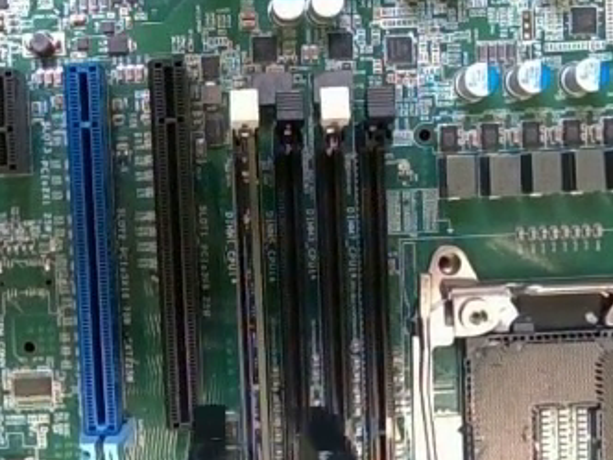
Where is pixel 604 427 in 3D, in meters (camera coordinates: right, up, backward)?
(0.074, -0.050, -0.194)

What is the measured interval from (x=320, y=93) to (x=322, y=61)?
11mm

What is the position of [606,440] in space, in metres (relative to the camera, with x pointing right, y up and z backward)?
(0.075, -0.053, -0.194)

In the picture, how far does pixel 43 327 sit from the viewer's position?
17.9 cm

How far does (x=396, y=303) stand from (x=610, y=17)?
8.9 centimetres

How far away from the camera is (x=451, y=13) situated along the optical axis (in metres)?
0.19

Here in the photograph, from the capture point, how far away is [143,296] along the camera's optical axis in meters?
0.18

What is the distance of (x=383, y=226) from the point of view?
183 millimetres

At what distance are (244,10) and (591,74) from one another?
85 millimetres

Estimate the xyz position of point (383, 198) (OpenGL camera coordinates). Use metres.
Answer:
(0.018, 0.008, -0.183)

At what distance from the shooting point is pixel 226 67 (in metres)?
0.18

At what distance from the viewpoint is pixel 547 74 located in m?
0.19

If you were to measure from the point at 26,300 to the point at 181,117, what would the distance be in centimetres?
6.1

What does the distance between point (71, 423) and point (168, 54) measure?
9.8 cm

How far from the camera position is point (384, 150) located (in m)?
0.18

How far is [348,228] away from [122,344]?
0.06 m

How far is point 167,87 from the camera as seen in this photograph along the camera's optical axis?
0.17 m

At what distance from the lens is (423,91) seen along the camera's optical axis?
0.19 meters
